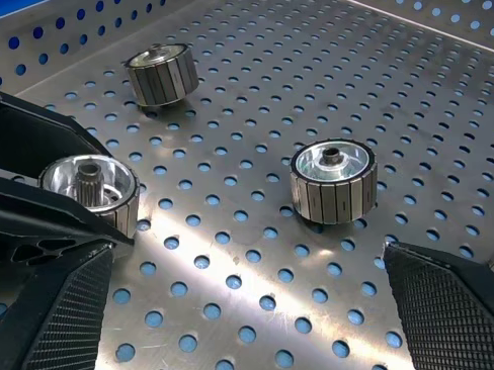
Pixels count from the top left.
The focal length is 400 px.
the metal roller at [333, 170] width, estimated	4 cm
